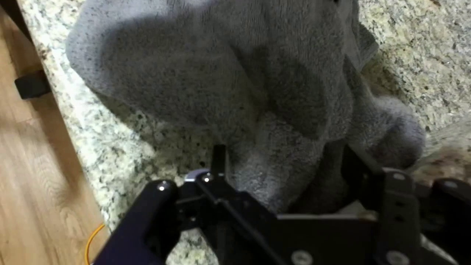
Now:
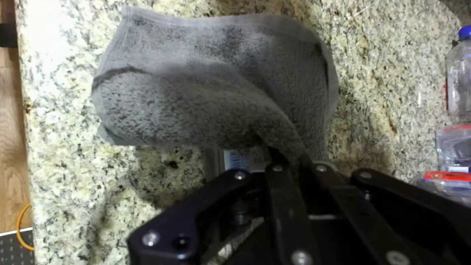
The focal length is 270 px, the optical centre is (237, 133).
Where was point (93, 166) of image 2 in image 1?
hidden
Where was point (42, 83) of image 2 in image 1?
[51, 26]
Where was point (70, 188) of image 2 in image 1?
[110, 123]
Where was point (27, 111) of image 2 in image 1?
[44, 57]
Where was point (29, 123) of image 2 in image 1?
[50, 68]
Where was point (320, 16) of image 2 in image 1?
out of view
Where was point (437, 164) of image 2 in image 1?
out of view
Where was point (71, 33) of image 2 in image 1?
out of view
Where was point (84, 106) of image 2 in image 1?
hidden
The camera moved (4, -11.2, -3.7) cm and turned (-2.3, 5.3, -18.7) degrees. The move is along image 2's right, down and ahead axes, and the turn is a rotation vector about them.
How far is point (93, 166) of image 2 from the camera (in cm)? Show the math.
Same point in image 1: hidden, so can't triangulate
Estimated depth ≈ 27.4 cm
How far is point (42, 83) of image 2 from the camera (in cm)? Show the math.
Same point in image 1: (51, 26)
Lens distortion: small
Corrected for the turn = (51, 26) rotated by (2.3, -5.3, 18.7) degrees = (59, -58)
Disparity in y = -58 − 83 = -141 px
Pixels from centre = -58 − 133 = -191 px
Depth = (focal length × move down − pixels from centre × move ahead) ÷ disparity = (270 × (-11.2) − (-191) × (-3.7)) ÷ (-141) = (-3024 − 706.7) ÷ (-141) = -3730.7 ÷ (-141) = 26.5 cm
